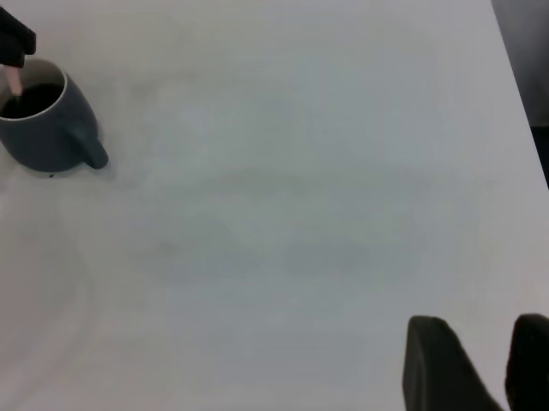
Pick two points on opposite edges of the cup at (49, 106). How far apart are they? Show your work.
Real size ≈ 11.2 cm
Edges: (46, 60), (55, 171)
Apparent size = √((55 - 46)² + (171 - 60)²) = 111 px
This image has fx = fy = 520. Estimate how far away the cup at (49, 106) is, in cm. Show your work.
Depth = focal length × real size / apparent size = 520 × 11.2 / 111 = 52.5 cm
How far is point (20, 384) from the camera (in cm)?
44.9
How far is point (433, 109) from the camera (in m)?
0.609
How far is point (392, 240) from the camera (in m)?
0.523
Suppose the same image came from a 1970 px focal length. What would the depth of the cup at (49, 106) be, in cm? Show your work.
Depth = focal length × real size / apparent size = 1970 × 11.2 / 111 = 198.8 cm
